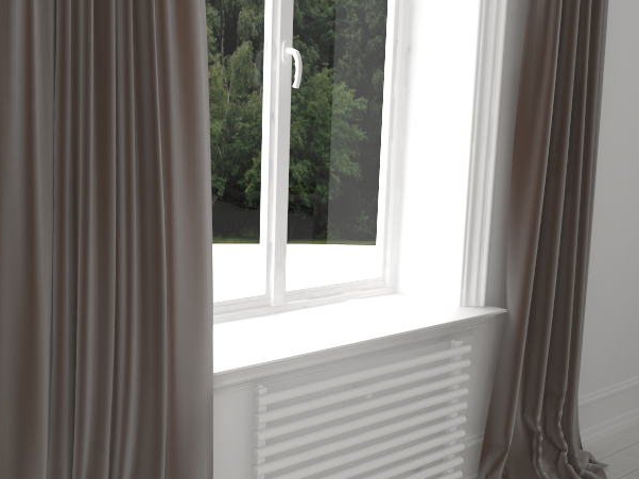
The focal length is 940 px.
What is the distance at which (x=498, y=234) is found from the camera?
3.20 metres

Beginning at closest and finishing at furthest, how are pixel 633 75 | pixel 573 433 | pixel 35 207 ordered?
pixel 35 207 < pixel 573 433 < pixel 633 75

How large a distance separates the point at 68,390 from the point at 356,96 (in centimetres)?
155

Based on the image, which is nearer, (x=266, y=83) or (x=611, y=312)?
(x=266, y=83)

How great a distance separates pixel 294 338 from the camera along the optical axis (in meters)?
2.65

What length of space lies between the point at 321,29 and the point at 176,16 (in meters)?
1.00

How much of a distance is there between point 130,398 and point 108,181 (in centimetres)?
48

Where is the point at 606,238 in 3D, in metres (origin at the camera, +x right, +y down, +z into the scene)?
(1.13, 0.00, 3.71)

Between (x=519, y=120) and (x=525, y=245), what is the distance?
40 centimetres

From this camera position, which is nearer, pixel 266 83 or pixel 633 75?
pixel 266 83

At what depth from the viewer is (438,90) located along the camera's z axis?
3157mm

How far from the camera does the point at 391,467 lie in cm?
281

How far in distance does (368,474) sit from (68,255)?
1351mm

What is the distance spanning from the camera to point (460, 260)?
3.14 meters

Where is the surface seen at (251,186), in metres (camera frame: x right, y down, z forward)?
(-0.21, -0.16, 2.88)

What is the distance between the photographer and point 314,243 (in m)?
3.10

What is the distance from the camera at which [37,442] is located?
195 centimetres

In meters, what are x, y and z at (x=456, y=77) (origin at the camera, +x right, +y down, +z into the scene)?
(0.45, -0.52, 3.10)

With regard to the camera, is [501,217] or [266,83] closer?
[266,83]

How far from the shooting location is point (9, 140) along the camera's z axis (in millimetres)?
1877

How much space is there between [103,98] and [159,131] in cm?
14

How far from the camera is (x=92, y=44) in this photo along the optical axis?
1.90m

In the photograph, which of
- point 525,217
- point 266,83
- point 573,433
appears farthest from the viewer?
point 573,433
